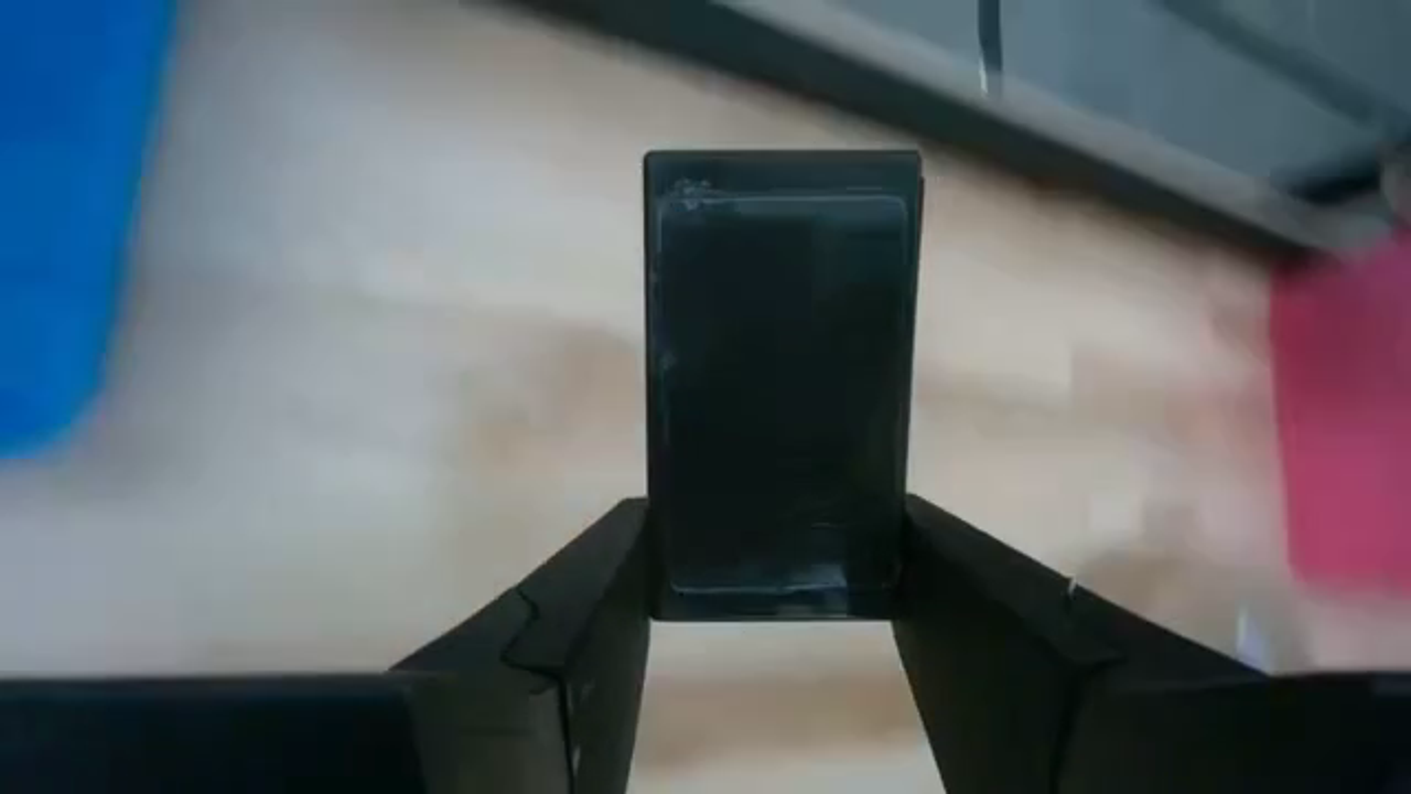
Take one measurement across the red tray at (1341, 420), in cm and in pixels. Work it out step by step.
Real span ≈ 17.7 cm
Edge pixels: (1340, 261), (1340, 592)
Span in pixels = 592 - 261 = 331 px
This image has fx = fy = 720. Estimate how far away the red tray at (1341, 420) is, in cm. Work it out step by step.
Distance from the camera = focal length * real span / span in pixels = 720 * 17.7 / 331 = 38.5 cm
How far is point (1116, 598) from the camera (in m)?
0.285
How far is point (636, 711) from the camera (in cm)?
9.1
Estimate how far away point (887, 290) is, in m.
0.090
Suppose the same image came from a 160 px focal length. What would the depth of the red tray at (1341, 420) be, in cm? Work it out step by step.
Distance from the camera = focal length * real span / span in pixels = 160 * 17.7 / 331 = 8.6 cm
